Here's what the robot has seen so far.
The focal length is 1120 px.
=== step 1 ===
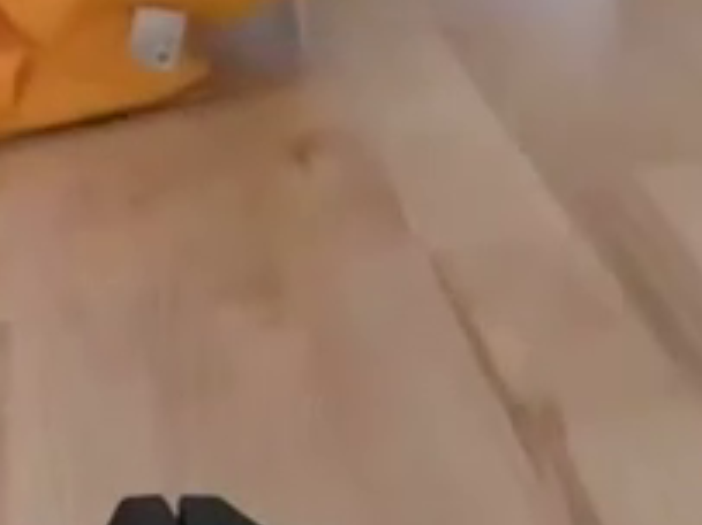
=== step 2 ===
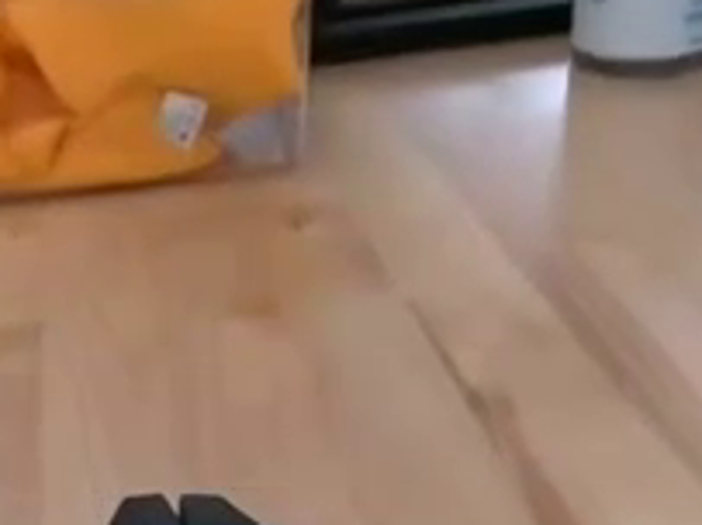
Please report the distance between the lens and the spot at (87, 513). Roughly 33.3 centimeters.
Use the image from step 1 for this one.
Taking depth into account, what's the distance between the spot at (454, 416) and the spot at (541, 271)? Roughly 6.9 centimeters in a straight line.
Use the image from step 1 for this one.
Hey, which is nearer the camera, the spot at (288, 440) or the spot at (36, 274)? It's the spot at (288, 440).
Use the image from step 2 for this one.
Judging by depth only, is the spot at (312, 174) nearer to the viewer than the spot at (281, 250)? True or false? False.
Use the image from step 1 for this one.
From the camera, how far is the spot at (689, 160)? Roughly 41.5 centimeters from the viewpoint.
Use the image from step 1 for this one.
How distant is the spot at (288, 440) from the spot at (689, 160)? approx 17.8 centimeters
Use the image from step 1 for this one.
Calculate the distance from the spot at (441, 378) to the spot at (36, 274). That's roughly 15.7 centimeters.
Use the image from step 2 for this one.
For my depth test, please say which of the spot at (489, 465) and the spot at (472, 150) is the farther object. Farther: the spot at (472, 150)
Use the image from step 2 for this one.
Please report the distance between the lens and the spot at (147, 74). Depth: 53.6 centimeters.
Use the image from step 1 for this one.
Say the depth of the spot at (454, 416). Around 32.6 centimeters.
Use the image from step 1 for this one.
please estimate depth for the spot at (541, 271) It's 37.4 centimeters away.
